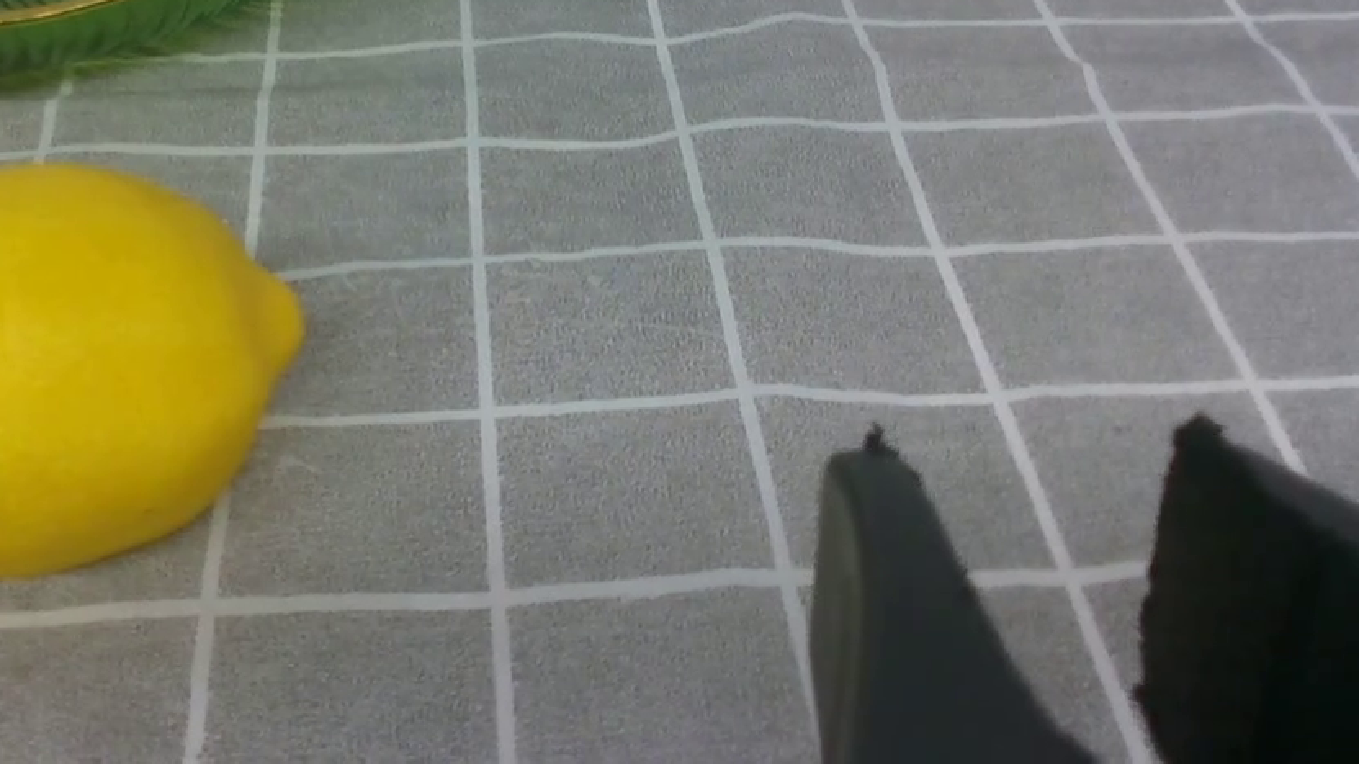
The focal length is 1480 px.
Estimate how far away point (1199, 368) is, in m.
0.276
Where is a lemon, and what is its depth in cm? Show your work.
Location: (4, 360)
Opposite edges: (8, 167), (8, 576)
Size in pixels = 576 - 167 = 409 px
True size ~ 6.4 cm
Distance = focal length * true size / size in pixels = 1480 * 6.4 / 409 = 23.2 cm
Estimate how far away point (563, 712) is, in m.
0.228
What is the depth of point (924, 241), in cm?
30.2
